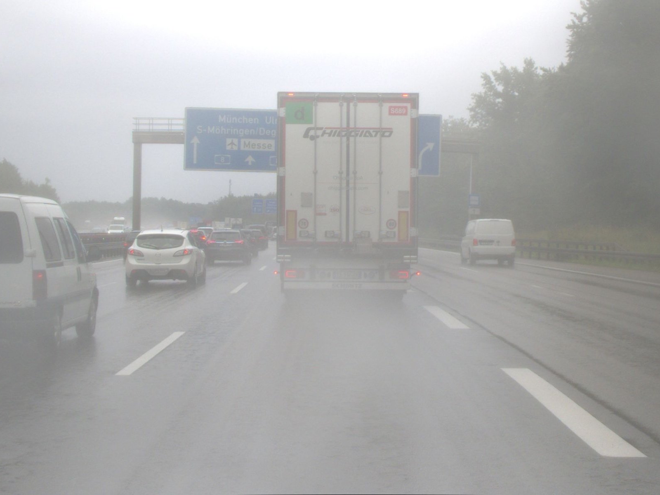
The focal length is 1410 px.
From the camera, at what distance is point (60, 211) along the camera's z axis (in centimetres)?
1679

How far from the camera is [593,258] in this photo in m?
73.0

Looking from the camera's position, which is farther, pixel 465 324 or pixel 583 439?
pixel 465 324

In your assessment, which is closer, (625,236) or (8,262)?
(8,262)

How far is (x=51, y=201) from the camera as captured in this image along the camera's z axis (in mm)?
16323

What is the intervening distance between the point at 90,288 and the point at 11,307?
95.1 inches

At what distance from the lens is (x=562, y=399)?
41.2 feet

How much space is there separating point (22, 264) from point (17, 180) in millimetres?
911

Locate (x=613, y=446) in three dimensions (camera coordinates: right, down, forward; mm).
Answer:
(2000, 1391, 9947)

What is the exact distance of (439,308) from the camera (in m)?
25.9

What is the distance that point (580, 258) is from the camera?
2992 inches

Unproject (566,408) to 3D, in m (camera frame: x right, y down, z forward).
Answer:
(1.99, 1.35, 11.86)

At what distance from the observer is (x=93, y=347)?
15564 millimetres

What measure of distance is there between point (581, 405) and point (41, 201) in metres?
6.77

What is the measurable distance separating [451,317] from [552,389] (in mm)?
10424

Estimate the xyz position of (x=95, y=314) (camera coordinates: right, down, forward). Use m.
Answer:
(-2.60, 0.74, 15.71)

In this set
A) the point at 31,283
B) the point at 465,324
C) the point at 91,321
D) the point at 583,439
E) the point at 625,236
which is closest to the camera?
the point at 583,439

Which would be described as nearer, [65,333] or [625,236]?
[65,333]

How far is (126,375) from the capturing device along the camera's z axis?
14.2 metres

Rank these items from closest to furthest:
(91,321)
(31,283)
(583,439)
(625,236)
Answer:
(583,439)
(31,283)
(91,321)
(625,236)

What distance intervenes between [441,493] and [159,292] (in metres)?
11.9

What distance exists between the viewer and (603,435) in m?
10.4

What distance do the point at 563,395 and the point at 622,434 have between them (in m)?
2.36
